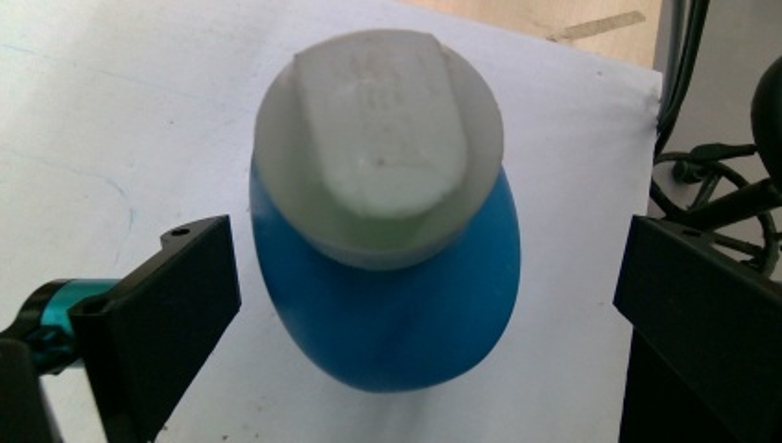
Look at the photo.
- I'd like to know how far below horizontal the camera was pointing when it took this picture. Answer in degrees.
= 70
